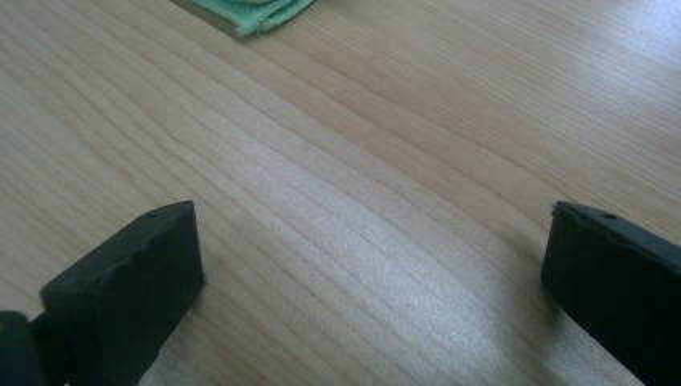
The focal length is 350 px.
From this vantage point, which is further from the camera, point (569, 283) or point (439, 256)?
point (439, 256)

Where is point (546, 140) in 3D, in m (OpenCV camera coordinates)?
(0.070, -0.018, 0.117)

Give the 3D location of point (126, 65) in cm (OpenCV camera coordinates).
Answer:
(-8.1, -4.9, 13.1)

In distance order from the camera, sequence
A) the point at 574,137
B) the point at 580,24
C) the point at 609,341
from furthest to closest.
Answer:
the point at 580,24 → the point at 574,137 → the point at 609,341

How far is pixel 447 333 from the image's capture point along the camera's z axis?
0.301 ft

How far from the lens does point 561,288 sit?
0.268 ft

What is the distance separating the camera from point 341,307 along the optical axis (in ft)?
0.310

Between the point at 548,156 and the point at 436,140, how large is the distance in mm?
37

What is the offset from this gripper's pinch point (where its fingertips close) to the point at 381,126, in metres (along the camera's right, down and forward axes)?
(0.005, -0.031, 0.007)

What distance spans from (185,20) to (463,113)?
4.59 inches

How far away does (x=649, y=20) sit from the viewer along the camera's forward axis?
0.467 ft

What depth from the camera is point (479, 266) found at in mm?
99

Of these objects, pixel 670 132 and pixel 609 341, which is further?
pixel 670 132

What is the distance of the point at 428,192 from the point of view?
0.109 metres

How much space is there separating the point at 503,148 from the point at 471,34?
5.4cm

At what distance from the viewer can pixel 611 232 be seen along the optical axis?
0.223 ft

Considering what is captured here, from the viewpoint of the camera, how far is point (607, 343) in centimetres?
7.0

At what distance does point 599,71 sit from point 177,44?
0.162 metres

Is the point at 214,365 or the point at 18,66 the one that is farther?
the point at 18,66

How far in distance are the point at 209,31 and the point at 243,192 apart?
75mm

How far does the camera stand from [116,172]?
0.366ft

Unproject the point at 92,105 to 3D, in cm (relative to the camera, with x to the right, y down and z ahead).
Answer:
(-8.8, -3.1, 12.3)

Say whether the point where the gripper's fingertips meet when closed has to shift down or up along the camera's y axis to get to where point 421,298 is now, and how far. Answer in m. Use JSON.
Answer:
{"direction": "down", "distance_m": 0.020}

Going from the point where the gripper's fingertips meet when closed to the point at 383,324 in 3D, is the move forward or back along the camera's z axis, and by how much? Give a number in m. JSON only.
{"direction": "back", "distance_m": 0.020}

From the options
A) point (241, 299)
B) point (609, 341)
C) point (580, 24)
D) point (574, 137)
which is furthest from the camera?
point (580, 24)

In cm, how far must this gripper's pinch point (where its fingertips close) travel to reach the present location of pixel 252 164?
4.1

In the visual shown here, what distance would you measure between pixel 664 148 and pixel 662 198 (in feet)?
0.065
